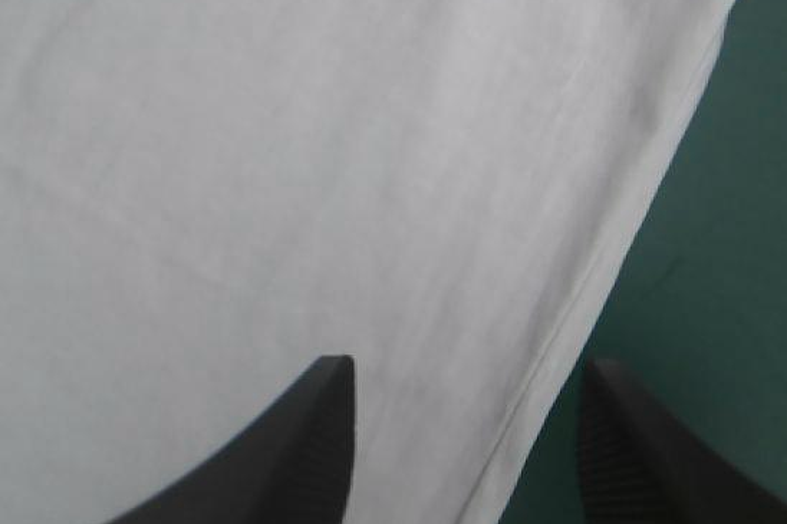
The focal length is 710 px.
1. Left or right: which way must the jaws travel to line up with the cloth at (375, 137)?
left
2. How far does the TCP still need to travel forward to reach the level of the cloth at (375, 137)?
approx. 114 millimeters
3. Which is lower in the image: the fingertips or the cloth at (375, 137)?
the fingertips
